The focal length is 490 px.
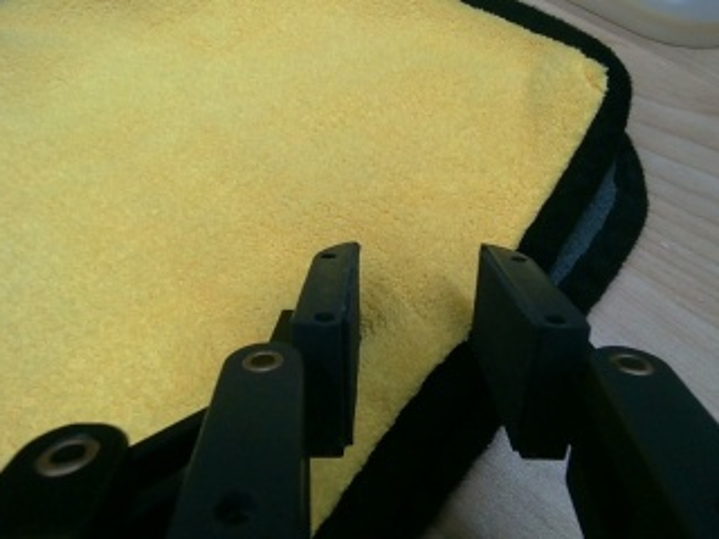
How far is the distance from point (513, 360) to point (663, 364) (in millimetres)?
20

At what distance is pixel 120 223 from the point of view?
10.7 centimetres

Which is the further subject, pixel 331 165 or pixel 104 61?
pixel 104 61

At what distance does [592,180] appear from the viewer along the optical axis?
0.381ft

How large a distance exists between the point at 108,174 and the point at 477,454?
10.3 cm

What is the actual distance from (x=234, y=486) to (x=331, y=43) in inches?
5.26

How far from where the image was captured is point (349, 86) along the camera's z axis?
0.446 ft

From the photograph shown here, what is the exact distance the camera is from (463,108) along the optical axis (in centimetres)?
12.7

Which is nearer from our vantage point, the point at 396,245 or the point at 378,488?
the point at 378,488

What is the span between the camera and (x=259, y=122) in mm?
128

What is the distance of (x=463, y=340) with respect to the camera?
0.093 meters

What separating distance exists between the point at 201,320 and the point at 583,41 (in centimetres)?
12.8

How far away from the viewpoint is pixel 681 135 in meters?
0.145

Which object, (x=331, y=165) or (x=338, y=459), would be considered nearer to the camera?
(x=338, y=459)

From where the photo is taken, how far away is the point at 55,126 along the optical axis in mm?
126

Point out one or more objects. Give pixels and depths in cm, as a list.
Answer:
- towel (183, 169): 11.7 cm

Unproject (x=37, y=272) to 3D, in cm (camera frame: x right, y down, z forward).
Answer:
(-6.5, 0.1, 10.0)

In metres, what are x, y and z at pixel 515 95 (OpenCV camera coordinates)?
(0.041, -0.046, 0.127)
